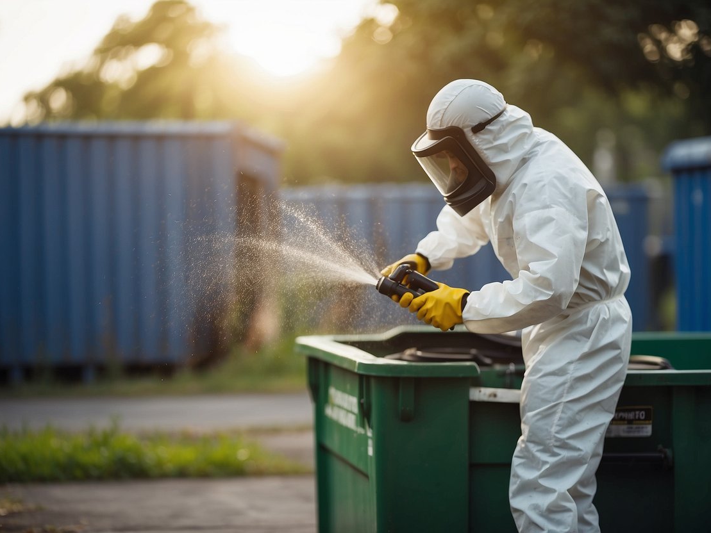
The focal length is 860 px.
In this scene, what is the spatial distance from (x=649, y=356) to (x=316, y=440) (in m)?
1.51

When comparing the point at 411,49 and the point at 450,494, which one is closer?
the point at 450,494

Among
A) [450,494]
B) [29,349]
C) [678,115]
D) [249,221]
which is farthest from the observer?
[678,115]

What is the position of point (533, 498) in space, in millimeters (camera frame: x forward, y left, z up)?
(2752, -568, -740)

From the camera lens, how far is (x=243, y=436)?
655cm

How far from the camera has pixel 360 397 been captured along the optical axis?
3094 millimetres

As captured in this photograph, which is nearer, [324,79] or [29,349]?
[29,349]

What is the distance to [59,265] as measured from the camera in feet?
31.0

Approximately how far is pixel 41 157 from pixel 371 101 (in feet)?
37.2

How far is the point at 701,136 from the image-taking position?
59.8 ft

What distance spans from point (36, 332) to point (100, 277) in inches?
35.1

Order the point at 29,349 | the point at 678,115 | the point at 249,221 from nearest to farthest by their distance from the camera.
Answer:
the point at 249,221 < the point at 29,349 < the point at 678,115

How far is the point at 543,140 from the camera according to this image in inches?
118

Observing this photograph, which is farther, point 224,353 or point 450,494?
point 224,353

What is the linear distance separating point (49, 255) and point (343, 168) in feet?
57.8

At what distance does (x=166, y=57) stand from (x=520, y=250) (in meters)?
18.9

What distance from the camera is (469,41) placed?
1764 cm

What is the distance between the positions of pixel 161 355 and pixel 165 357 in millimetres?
47

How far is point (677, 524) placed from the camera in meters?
2.96

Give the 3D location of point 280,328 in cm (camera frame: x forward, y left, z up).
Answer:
(970, 84, -70)

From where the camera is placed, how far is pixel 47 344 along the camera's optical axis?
9.36 meters

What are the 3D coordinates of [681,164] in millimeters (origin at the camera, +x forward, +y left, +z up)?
(9422, -3559, 1115)

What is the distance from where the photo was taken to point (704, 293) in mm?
9211
